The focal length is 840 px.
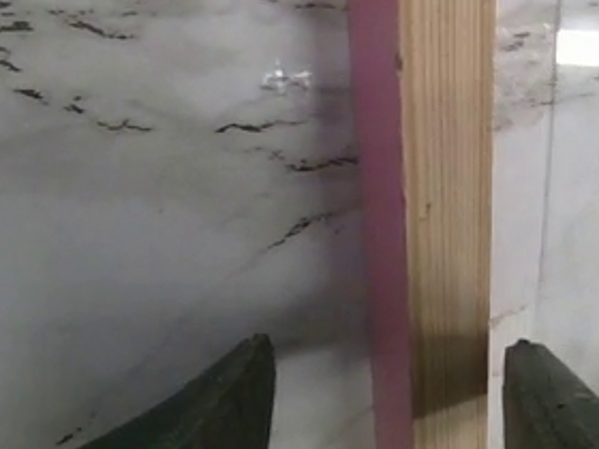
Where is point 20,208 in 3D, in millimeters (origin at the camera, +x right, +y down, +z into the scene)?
(-40, -2, 130)

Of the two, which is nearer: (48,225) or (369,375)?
(48,225)

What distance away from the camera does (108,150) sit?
130 millimetres

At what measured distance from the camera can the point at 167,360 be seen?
14.8 cm

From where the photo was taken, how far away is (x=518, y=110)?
0.15 metres

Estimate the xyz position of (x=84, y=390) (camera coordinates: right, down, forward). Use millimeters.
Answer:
(-35, 28, 146)

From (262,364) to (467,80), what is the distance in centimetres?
5.4

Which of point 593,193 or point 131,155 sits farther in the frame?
point 593,193

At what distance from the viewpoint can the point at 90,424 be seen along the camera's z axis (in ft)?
0.49

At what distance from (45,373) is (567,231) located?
0.10 metres

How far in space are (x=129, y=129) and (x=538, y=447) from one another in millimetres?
76

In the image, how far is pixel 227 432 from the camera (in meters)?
0.10

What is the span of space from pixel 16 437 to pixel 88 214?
4.1 centimetres

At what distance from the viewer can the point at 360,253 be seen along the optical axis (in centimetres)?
15.2

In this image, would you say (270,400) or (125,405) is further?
(125,405)

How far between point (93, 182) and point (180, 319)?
0.03 metres

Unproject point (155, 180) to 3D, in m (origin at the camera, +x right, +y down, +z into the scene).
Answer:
(-0.022, -0.007, 0.134)

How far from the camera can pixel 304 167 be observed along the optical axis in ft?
0.47

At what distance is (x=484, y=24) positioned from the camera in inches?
4.94

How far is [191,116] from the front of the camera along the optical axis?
0.433ft

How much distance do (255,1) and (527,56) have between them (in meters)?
0.05
